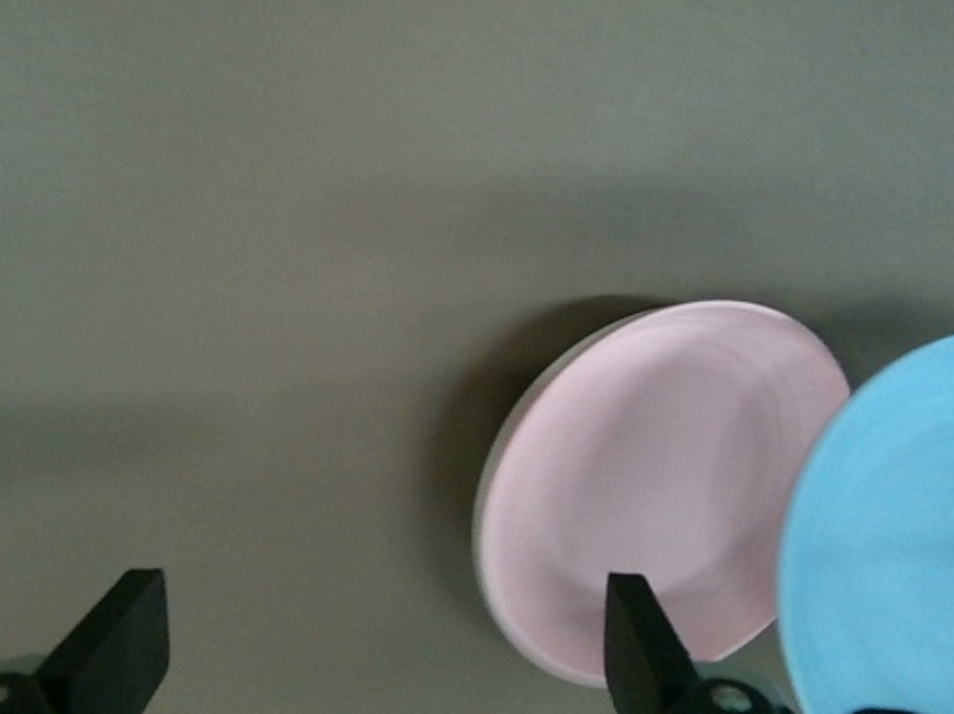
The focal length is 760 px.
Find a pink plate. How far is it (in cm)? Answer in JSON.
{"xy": [649, 460], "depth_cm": 36.0}
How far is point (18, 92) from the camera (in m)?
0.278
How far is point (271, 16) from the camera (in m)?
0.292
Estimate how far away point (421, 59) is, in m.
0.310
